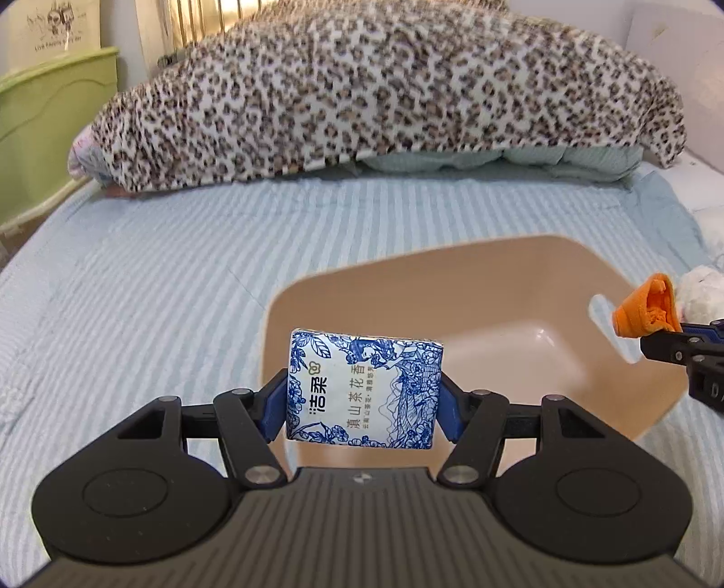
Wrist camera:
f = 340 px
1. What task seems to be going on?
Items are being put into or taken out of a container using grippers.
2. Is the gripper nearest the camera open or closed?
Closed on an item
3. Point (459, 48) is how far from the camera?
477 mm
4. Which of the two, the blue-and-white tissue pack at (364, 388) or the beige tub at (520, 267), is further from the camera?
the beige tub
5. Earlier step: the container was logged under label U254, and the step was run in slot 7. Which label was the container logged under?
The container was logged under label U254.
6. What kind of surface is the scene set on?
A bed with a striped light blue sheet
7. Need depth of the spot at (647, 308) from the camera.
144 mm
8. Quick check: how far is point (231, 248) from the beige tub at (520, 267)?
397 mm
